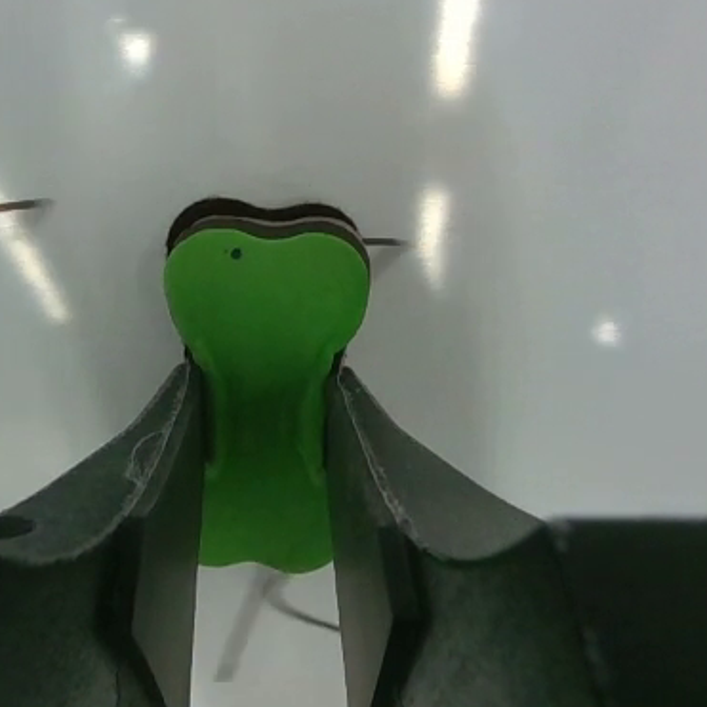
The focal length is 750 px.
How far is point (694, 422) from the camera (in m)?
0.177
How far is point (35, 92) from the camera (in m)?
0.138
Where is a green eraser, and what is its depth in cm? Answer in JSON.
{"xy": [262, 309], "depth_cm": 13.7}
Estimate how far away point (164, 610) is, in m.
0.083
